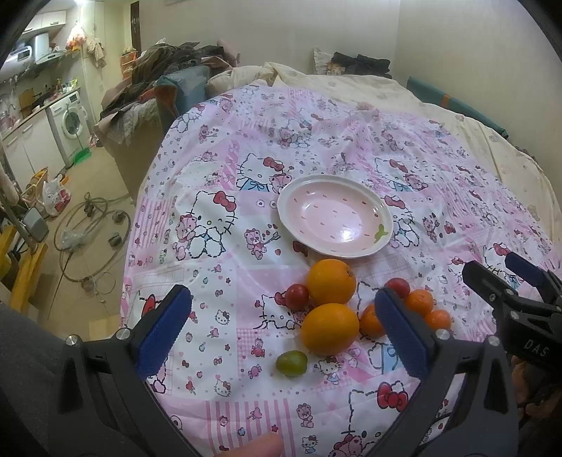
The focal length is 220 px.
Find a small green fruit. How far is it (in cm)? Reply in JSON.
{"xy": [291, 363], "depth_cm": 18.2}
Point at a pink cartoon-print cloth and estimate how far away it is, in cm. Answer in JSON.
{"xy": [218, 253], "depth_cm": 27.7}
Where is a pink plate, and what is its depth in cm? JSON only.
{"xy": [380, 210], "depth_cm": 36.3}
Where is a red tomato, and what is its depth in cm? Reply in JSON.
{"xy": [297, 296], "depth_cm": 24.4}
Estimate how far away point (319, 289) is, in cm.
23.5
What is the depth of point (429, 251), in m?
0.323
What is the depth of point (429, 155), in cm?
55.5
